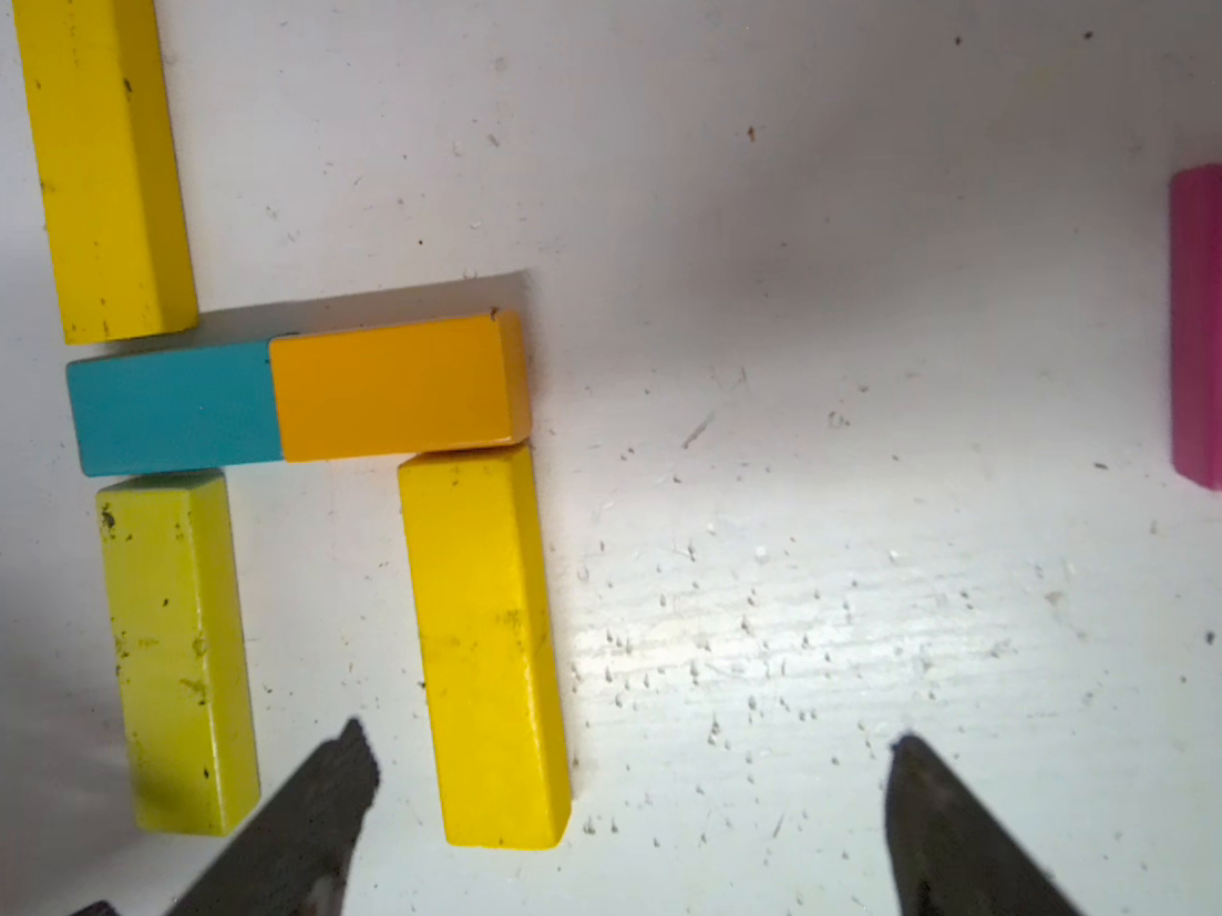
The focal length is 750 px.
check: width of the teal block < 40mm?
Answer: yes
